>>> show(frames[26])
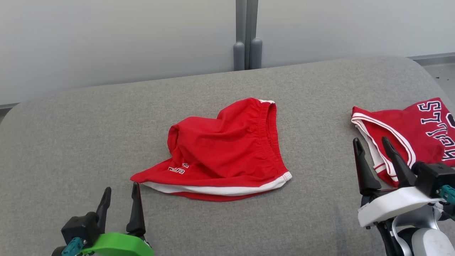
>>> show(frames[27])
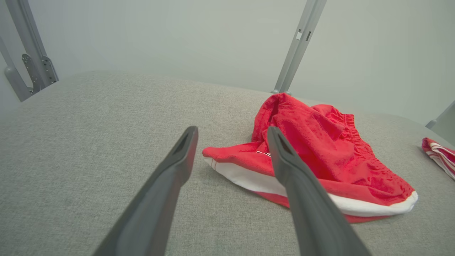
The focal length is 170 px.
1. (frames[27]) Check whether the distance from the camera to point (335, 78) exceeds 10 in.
Yes
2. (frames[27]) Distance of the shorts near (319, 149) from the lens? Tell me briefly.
It's about 8.5 in away.
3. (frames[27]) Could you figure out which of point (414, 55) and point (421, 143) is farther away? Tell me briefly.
The more distant is point (414, 55).
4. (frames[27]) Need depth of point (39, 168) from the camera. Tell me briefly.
Roughly 7.6 in from the viewpoint.
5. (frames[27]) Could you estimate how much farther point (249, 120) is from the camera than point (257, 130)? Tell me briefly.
Something like 3.0 in.
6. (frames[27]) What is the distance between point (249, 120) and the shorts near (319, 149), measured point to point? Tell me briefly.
5.6 in or so.
